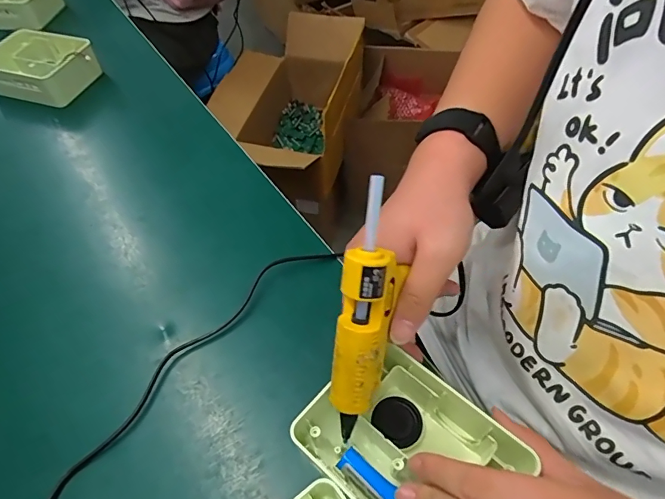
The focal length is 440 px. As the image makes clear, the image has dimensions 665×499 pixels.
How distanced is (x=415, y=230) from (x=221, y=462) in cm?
23.2

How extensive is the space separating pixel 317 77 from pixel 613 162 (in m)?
1.157

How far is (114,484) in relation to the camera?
328mm

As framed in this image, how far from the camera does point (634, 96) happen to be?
8.81 inches

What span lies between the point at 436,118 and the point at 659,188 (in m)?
0.178

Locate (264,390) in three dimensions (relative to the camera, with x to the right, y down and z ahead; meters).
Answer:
(-0.058, 0.121, 0.372)

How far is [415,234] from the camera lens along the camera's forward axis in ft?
1.019

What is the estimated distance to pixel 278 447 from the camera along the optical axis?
13.51 inches

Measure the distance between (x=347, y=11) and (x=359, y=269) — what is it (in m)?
1.597

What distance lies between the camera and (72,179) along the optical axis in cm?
53.9

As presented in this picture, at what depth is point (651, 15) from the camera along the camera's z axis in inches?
8.37

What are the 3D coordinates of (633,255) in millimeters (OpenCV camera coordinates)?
(166, 3, 251)

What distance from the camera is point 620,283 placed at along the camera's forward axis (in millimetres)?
264

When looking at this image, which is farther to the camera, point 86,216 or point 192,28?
point 192,28

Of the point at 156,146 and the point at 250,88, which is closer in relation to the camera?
the point at 156,146

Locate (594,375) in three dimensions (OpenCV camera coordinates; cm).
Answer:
(17.5, 8.5, 30.0)

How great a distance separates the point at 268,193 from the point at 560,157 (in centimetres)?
31.2

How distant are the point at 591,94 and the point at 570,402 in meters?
0.209

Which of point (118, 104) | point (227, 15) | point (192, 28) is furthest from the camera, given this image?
point (227, 15)

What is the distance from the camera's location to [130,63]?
2.268ft

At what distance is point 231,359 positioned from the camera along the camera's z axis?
15.42 inches

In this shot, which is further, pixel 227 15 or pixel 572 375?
pixel 227 15

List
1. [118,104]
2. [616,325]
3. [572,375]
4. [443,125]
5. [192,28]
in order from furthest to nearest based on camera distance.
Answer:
[192,28] > [118,104] > [443,125] > [572,375] > [616,325]
